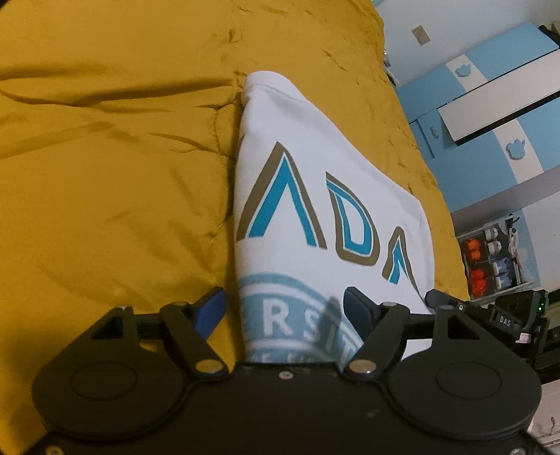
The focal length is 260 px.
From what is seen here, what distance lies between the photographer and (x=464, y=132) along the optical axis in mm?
1386

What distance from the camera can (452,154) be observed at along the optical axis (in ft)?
4.85

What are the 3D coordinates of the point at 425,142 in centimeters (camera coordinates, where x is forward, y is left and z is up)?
(164.9, -99.8, 61.9)

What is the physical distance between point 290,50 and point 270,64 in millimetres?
83

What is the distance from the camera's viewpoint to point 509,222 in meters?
1.40

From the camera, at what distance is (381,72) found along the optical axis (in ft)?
2.72

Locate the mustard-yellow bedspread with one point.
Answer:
(105, 158)

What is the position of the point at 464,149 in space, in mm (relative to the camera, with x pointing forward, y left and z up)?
(1404, -1172, 518)

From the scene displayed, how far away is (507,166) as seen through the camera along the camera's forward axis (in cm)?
115.9

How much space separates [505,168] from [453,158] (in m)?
0.39

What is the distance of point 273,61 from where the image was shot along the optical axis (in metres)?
0.26

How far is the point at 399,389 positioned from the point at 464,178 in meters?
1.78

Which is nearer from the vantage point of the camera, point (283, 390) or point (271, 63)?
point (283, 390)

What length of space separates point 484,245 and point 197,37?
2035mm

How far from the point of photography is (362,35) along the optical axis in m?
0.95

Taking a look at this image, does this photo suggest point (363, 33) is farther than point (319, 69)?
Yes

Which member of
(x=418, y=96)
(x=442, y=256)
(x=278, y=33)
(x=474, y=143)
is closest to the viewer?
(x=278, y=33)

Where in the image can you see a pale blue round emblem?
(291, 315)

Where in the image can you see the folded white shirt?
(315, 210)

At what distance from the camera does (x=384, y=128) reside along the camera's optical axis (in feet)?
1.46
